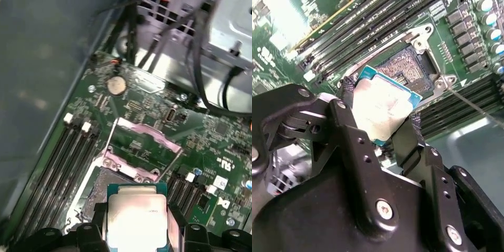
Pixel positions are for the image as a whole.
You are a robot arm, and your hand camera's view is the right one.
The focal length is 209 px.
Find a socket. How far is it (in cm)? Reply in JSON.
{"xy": [411, 65], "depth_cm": 19.4}
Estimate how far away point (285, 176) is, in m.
0.30
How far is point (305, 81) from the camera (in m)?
0.21
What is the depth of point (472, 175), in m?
0.20
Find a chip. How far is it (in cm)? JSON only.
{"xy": [390, 113], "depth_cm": 14.5}
